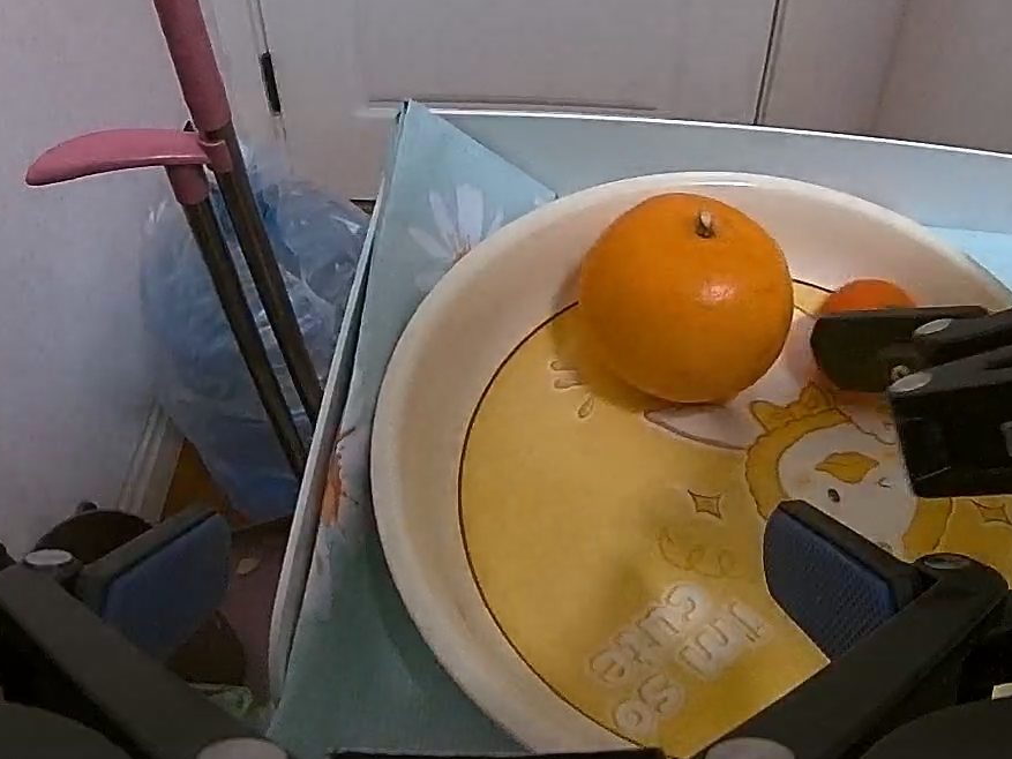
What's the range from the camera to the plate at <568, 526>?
roughly 22.1 cm
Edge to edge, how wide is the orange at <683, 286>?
roughly 5.8 cm
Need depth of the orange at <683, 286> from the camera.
roughly 21.9 cm
